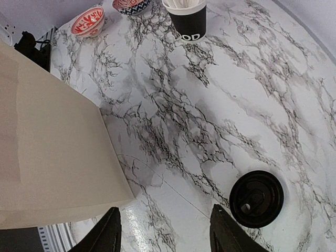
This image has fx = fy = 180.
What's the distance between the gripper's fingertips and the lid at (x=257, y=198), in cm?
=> 22.1 cm
